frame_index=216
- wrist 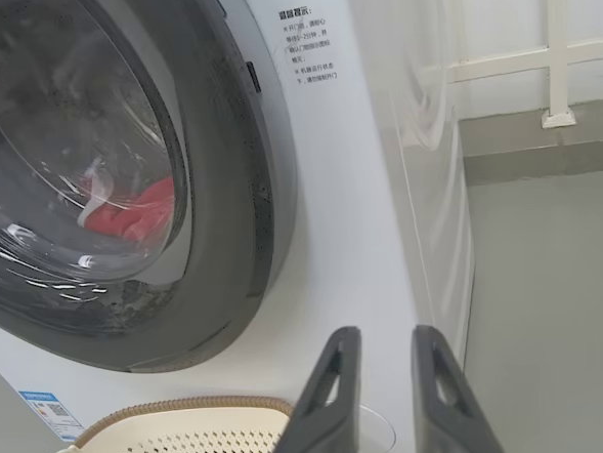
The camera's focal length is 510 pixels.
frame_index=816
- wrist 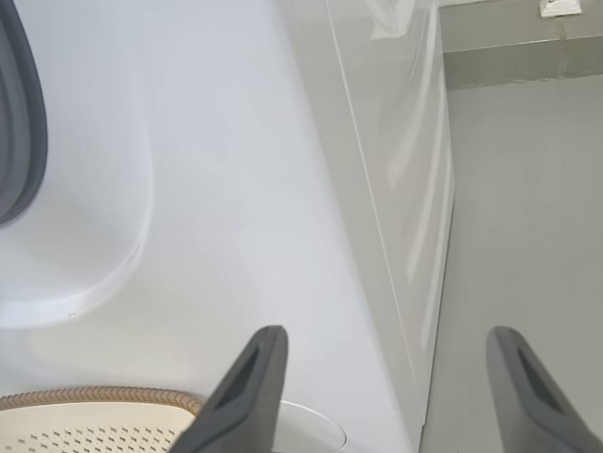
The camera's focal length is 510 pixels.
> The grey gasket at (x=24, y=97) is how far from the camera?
26.4 cm
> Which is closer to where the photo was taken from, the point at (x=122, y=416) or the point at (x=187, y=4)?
the point at (x=187, y=4)
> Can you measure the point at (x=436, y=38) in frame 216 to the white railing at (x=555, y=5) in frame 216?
48.5 cm
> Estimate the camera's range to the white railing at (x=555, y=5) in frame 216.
85.9 cm
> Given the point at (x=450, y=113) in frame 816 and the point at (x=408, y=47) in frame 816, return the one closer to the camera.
the point at (x=408, y=47) in frame 816
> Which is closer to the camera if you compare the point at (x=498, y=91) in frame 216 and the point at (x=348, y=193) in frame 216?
the point at (x=348, y=193) in frame 216
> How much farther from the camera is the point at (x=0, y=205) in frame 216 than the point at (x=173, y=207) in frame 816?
28.3 cm
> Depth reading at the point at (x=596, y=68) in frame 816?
73.9 cm
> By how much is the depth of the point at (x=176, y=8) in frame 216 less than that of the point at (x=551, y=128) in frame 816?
39.7 cm
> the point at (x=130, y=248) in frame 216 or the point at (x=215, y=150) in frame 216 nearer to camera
the point at (x=215, y=150) in frame 216
